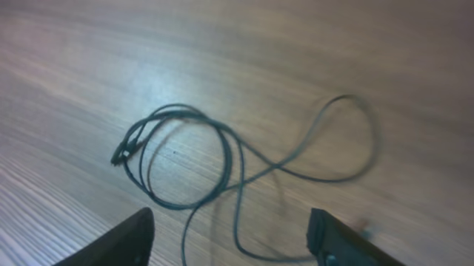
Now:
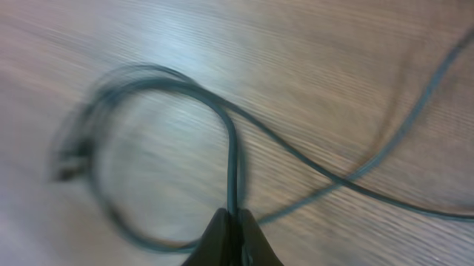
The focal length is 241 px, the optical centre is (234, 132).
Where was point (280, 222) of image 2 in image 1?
[248, 185]
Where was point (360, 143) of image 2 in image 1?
[287, 146]
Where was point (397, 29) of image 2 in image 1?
[302, 96]
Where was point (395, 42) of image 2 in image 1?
[302, 101]
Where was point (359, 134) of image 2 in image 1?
[286, 142]
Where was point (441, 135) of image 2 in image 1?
[321, 143]
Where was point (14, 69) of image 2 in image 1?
[84, 99]
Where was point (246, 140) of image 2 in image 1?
[232, 145]
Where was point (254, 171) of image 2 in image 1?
[235, 160]
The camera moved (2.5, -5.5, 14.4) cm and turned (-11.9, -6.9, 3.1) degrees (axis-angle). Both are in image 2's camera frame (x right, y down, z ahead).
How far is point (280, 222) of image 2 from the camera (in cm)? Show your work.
Match in image 1: (248, 185)
Lens distortion: small
Without the rotation = (248, 185) rotated by (11.9, 6.9, -3.1) degrees = (278, 133)
Parallax in y = 133 - 222 = -89 px
Pixels from centre = 133 - 132 = 1 px
Depth = (focal length × move down - pixels from centre × move ahead) / parallax = (241 × (-5.5) - 1 × 14.4) / (-89) = (-1325.5 - 14.4) / (-89) = -1339.9 / (-89) = 15.1 cm
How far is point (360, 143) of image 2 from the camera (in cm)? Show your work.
Match in image 1: (287, 146)
Lens distortion: small
Without the rotation = (287, 146) rotated by (11.9, 6.9, -3.1) degrees = (319, 91)
Parallax in y = 91 - 143 = -52 px
Pixels from centre = 91 - 132 = -41 px
Depth = (focal length × move down - pixels from centre × move ahead) / parallax = (241 × (-5.5) - (-41) × 14.4) / (-52) = (-1325.5 - (-590.4)) / (-52) = -735.1 / (-52) = 14.1 cm
